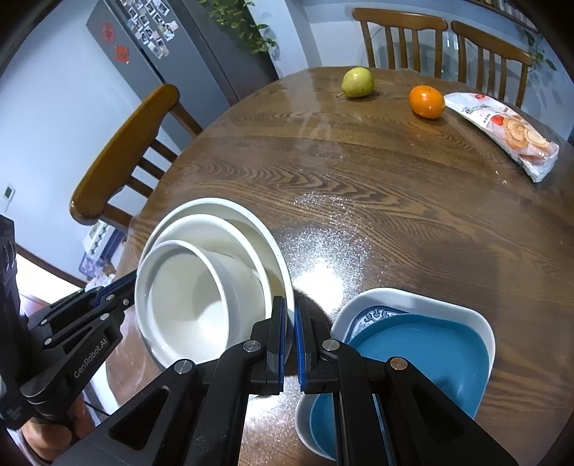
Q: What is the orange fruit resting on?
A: The orange fruit is on the wooden table.
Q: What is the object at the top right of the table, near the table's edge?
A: A plastic food package
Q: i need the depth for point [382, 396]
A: 6.0 cm
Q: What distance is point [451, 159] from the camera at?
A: 21.5 cm
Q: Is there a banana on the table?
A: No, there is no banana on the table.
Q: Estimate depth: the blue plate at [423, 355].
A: 13.3 cm
